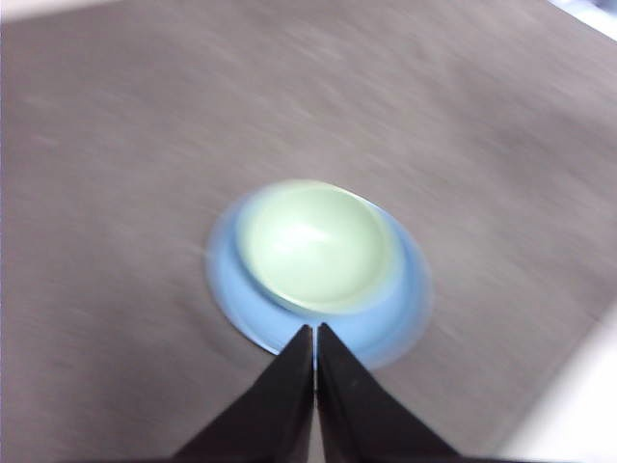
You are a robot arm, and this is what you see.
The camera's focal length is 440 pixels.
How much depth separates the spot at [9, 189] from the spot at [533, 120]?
The spot at [533, 120] sits 19.8 cm further back.
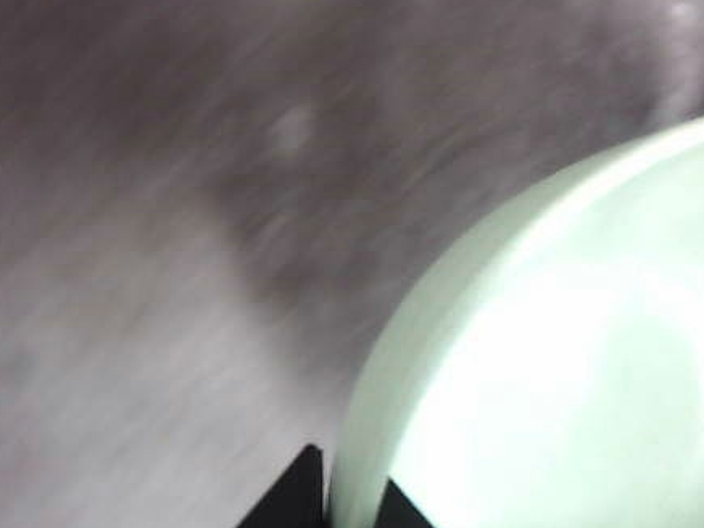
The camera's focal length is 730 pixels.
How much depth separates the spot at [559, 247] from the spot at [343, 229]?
The spot at [343, 229] sits 4.5 cm further back.
